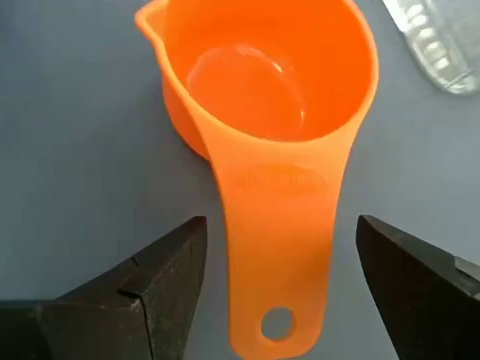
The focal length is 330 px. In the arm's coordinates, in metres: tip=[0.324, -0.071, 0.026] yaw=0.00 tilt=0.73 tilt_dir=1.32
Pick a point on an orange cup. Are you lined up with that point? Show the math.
Orange cup: pixel (268, 64)
Spot straight below the gripper: (292, 236)
Gap right in the picture ≈ -0.006 m
Gap up in the picture ≈ 0.077 m
Picture right, in the arm's axes = (cos(yaw), sin(yaw)) = (cos(0.00), sin(0.00)) = (1.000, 0.000)
Picture up, in the arm's axes = (-sin(yaw), cos(yaw)) = (0.000, 1.000)
Move = gap right × picture right + gap up × picture up = -0.006 × (1.000, 0.000) + 0.077 × (0.000, 1.000) = (-0.006, 0.077) m
Target = tip + move = (0.324, -0.071) + (-0.006, 0.077) = (0.318, 0.006) m
Length of the move = √((-0.006)² + 0.077²) = 0.077 m
Lined up (within 0.02 m)? 0.077 ≥ 0.02, so no
